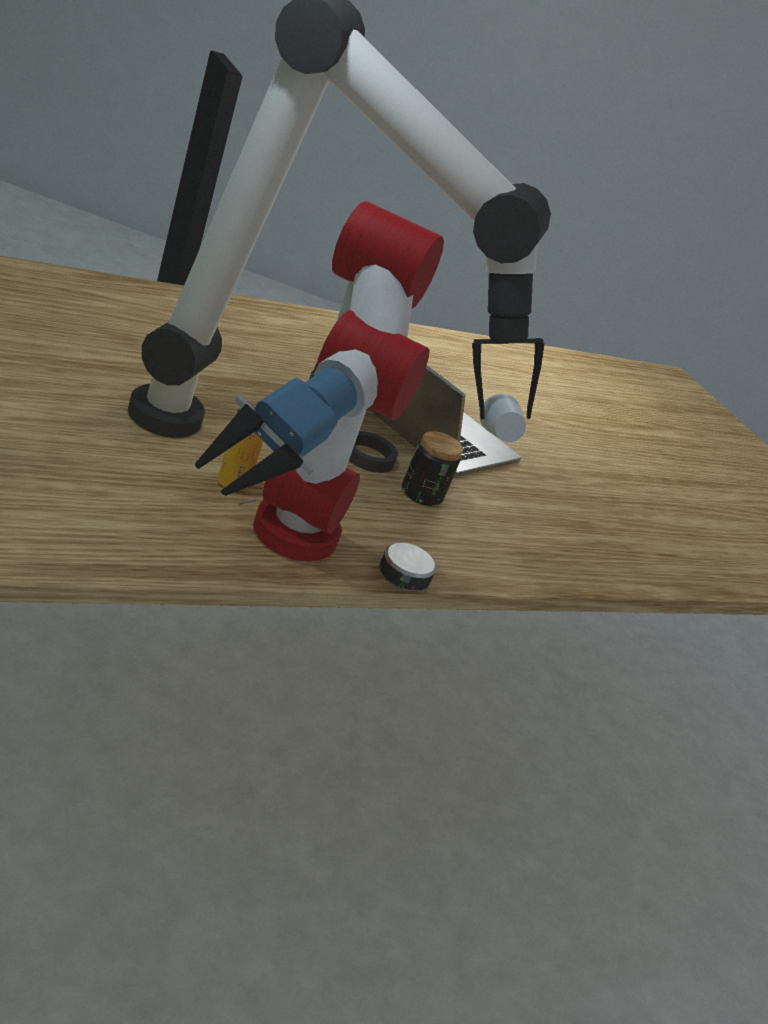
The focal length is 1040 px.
### Not the pixel distance, the real one: how far is the jar at (432, 468) from the can at (407, 567)? Answer in metres. Answer in JSON.
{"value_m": 0.26}

### Camera-to-jar at (432, 468) range? Answer in metres. Answer in JSON.
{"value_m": 1.78}

### Which is more close to camera, pixel (667, 433) or the can at (407, 567)? Answer in JSON.
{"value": "can at (407, 567)"}

### Can you tell if the cup at (504, 418) is closer to the camera than pixel (707, 707)? Answer in JSON.
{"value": true}

### What's the distance from my viewpoint to pixel (28, 670)? Answer in metres. Answer in JSON.
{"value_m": 2.36}

### I want to know how far pixel (175, 428) is from the camera. Answer in metres. Answer in JSON.
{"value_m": 1.72}

